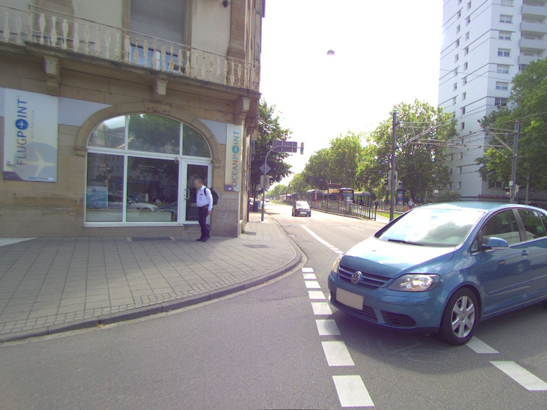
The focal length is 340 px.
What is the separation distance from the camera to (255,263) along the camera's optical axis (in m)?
7.46

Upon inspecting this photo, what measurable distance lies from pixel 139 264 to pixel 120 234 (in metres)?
3.73

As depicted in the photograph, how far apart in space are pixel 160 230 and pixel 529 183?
58196 mm

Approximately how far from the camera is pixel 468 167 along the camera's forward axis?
59.7 m

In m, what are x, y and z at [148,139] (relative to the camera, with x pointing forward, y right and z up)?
(10.71, -3.86, 1.95)

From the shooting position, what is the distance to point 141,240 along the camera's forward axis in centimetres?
966

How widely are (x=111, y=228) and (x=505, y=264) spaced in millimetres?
9758

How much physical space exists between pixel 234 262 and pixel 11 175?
20.8 ft

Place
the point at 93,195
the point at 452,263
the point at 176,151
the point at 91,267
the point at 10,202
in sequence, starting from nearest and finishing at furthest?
the point at 452,263, the point at 91,267, the point at 10,202, the point at 93,195, the point at 176,151

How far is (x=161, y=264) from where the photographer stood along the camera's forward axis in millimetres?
7093

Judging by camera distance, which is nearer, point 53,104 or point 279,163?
point 53,104

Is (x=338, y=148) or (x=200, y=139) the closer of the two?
(x=200, y=139)

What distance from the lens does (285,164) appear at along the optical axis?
143ft

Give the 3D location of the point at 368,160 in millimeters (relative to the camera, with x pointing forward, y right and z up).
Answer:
(68160, 19561, 8750)

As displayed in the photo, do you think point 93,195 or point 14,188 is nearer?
point 14,188

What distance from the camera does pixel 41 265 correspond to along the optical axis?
6.47 metres

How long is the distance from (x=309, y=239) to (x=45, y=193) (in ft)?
28.5

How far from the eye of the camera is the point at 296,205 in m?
33.0

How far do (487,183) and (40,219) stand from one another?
59.0 metres

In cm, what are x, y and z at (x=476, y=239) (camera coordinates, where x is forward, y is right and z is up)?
(393, 246, -40)

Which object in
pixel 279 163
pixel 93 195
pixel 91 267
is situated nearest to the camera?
pixel 91 267

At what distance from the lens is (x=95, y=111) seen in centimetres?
984

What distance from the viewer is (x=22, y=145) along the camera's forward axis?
30.0ft
